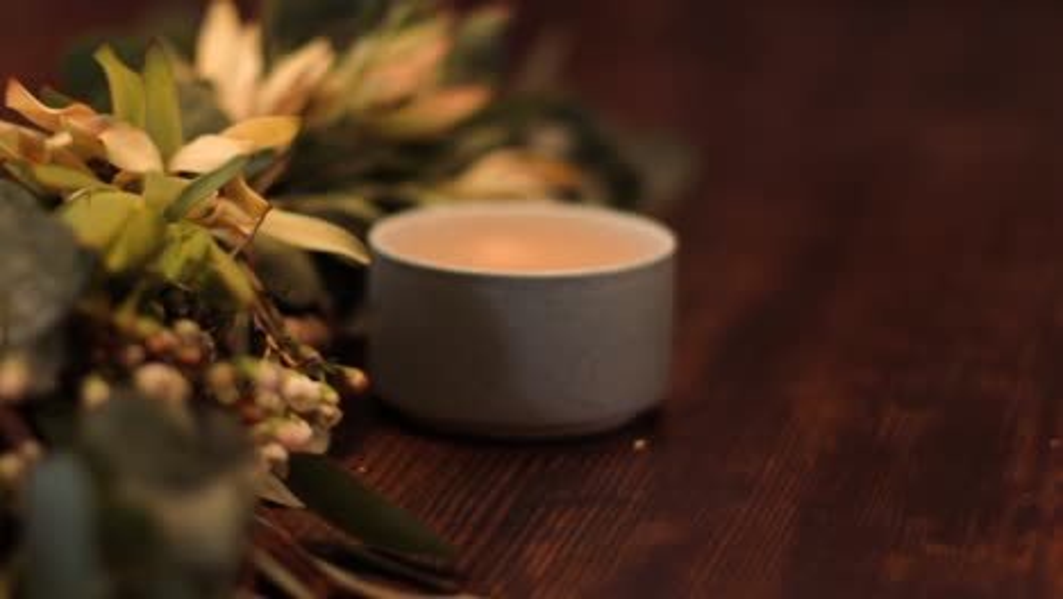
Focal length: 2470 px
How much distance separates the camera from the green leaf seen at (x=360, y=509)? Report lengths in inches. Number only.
21.6
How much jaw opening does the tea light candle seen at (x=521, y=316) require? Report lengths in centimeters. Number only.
7.5
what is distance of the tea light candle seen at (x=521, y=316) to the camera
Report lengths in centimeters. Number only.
61.0
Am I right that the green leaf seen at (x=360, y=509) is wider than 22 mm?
No
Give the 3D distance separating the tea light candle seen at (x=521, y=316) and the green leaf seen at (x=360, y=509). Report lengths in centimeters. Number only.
8.2
